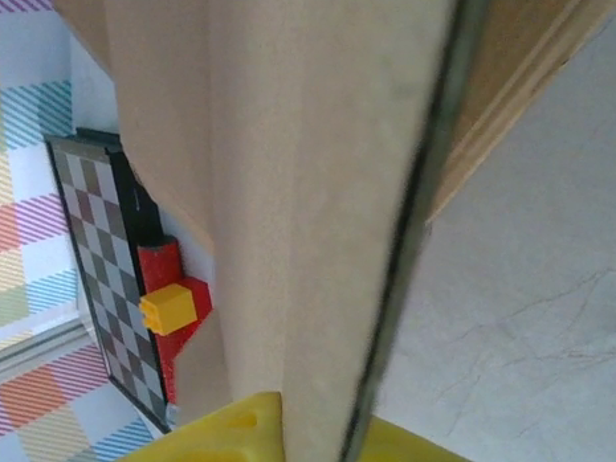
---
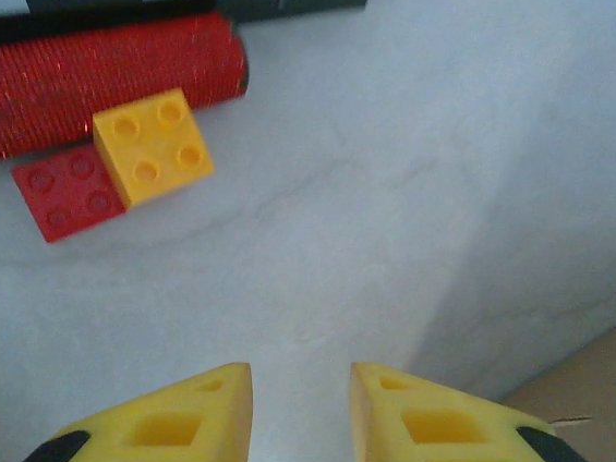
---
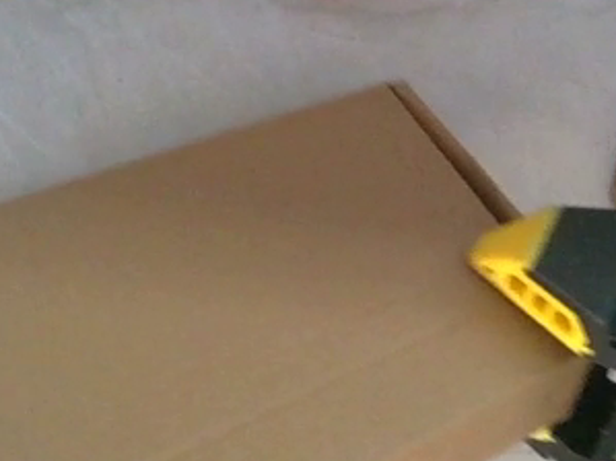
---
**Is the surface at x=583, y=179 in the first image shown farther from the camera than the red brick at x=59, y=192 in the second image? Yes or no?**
yes

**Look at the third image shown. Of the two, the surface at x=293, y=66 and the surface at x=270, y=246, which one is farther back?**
the surface at x=293, y=66

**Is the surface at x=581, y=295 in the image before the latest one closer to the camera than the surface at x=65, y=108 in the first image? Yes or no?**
yes

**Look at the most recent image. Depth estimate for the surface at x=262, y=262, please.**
318 millimeters

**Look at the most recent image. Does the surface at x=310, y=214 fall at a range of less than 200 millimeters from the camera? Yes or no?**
no

